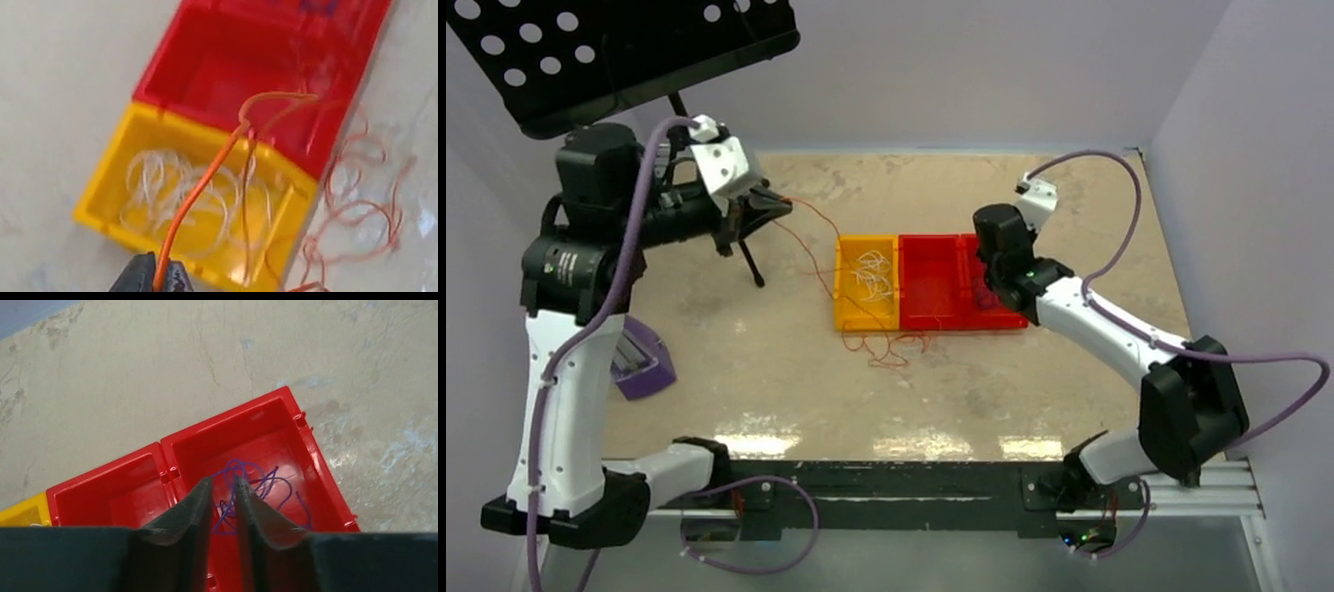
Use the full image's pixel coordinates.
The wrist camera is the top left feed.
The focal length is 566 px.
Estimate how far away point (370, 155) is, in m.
0.527
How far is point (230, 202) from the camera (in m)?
0.526
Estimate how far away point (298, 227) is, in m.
0.488
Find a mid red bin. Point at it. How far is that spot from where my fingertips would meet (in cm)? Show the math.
Where the fingertips would meet: at (157, 271), depth ≈ 14.8 cm
Mid red bin: at (230, 70), depth ≈ 58.7 cm
Ahead = object depth − fingertip depth = 58.7 − 14.8 = 43.9 cm
Right of the fingertips ≈ 5.2 cm
Down from the fingertips ≈ -13.7 cm
Straight-line distance = √(ahead² + right² + down²) = √(43.9² + 5.2² + (-13.7)²) = 46.3 cm
